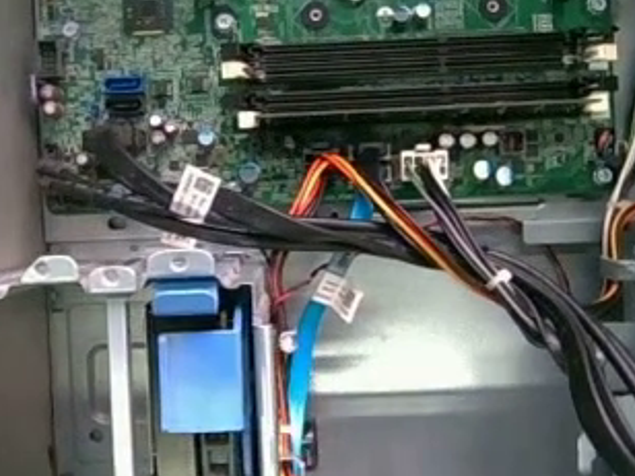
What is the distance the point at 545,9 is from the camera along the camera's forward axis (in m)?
0.349

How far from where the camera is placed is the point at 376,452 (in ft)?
1.214

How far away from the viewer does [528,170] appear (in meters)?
0.351

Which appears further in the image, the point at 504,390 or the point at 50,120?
the point at 504,390

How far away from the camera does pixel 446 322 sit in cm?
37.0

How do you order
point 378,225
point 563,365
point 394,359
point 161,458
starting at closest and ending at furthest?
point 161,458
point 563,365
point 378,225
point 394,359

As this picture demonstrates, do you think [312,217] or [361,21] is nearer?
[312,217]

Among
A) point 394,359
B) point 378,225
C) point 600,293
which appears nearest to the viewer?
point 378,225

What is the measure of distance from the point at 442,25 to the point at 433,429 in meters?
0.177

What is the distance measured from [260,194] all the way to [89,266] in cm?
14.4

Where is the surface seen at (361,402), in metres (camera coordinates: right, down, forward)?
(0.019, 0.074, 0.369)

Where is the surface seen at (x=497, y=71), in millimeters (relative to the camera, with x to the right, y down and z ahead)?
(75, -70, 346)

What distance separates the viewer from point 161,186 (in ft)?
0.922

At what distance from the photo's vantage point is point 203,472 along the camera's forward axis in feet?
0.711

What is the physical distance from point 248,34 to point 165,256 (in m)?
0.164

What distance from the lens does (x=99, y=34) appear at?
0.341 m

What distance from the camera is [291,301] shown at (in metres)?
0.325

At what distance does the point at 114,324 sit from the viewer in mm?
210

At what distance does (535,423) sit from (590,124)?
13.4 cm

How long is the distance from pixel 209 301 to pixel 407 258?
0.366 feet

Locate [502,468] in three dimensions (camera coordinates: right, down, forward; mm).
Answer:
(82, 103, 372)

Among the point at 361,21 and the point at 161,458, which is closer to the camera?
the point at 161,458

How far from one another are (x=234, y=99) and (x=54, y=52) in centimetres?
7.9
